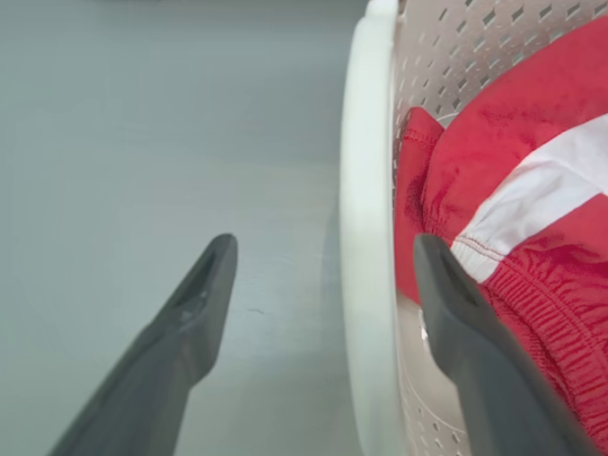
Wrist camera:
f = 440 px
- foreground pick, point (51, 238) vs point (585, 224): point (585, 224)
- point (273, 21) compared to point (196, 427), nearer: point (196, 427)
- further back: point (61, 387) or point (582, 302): point (61, 387)
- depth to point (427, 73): 18.2 centimeters
